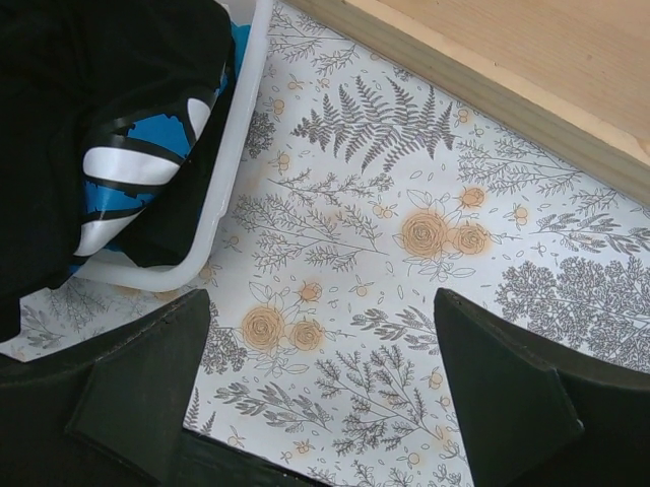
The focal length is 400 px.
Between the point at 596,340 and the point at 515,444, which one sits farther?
the point at 596,340

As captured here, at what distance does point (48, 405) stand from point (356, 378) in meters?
0.312

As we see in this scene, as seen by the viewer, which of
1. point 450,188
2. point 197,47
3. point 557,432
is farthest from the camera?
point 450,188

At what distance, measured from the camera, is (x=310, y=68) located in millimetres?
408

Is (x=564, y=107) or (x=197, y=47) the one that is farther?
(x=564, y=107)

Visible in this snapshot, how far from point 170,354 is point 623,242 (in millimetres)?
383

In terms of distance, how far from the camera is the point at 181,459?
36.2 cm

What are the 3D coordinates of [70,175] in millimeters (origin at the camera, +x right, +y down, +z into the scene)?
(-153, -44, 237)

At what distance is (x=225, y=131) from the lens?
0.950 ft

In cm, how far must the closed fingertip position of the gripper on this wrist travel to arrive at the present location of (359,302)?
21.9

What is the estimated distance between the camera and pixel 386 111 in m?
0.390

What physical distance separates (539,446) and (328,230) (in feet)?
1.013

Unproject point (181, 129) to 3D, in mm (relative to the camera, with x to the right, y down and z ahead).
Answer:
(-90, -75, 249)

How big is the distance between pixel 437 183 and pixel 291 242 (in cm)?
14.7

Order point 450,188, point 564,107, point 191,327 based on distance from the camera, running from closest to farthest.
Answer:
point 191,327, point 564,107, point 450,188

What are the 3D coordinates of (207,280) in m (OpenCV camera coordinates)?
(-0.113, 0.031, 0.384)

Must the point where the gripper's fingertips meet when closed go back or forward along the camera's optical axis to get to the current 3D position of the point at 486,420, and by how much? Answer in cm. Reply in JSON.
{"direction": "back", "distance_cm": 4.8}

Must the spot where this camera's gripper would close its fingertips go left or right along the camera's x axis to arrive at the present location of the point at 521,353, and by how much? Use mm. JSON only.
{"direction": "right", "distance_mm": 44}

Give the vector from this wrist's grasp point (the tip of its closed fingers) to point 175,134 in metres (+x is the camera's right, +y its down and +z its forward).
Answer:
(-0.093, -0.090, 0.100)

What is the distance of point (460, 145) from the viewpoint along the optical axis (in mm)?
375

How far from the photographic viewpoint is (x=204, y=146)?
0.295 metres

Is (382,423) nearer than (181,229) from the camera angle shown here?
No

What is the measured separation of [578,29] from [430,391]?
1.191 ft

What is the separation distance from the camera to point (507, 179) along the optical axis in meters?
0.365

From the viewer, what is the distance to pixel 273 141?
40.0 centimetres

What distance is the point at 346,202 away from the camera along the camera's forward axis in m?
0.380
